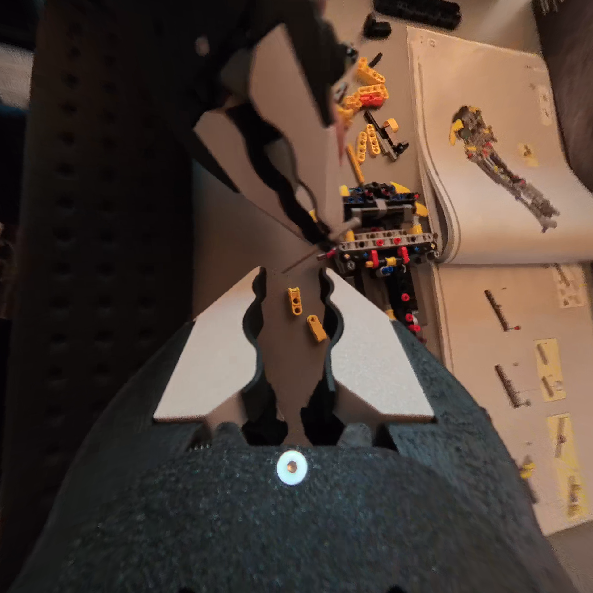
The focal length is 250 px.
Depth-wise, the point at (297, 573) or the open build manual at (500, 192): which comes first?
point at (297, 573)
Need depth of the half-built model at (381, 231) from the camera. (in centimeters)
22.8
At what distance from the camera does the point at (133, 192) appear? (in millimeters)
172
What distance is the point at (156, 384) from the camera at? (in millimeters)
71
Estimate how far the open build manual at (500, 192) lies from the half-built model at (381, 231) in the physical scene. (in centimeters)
13.2
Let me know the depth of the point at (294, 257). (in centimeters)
21.8
